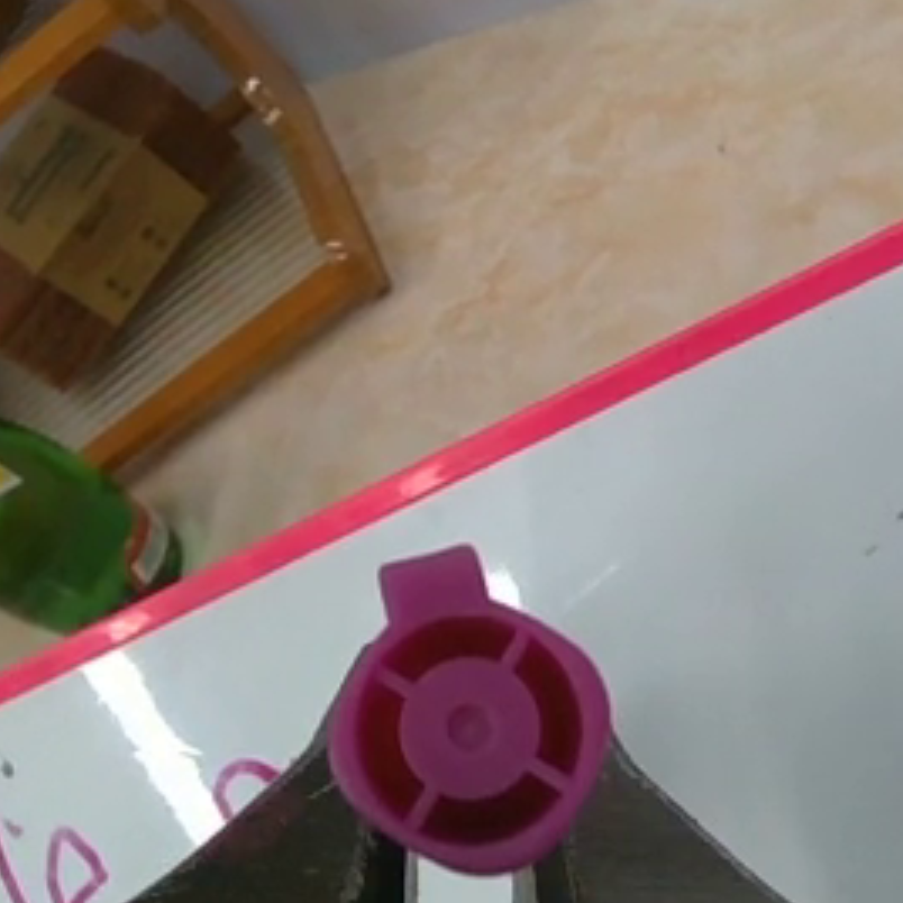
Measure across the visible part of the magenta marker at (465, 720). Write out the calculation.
Real size ≈ 1.6 cm
Edge pixels: (404, 843), (519, 614)
Size in pixels = sqrt((519 - 404)^2 + (843 - 614)^2) = 256 px
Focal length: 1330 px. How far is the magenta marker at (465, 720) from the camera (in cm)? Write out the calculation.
Distance = focal length * real size / size in pixels = 1330 * 1.6 / 256 = 8.3 cm
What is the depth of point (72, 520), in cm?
51.0
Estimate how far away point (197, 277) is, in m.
0.631
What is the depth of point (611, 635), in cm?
21.1
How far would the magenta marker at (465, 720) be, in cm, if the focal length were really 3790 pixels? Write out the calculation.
Distance = focal length * real size / size in pixels = 3790 * 1.6 / 256 = 23.7 cm
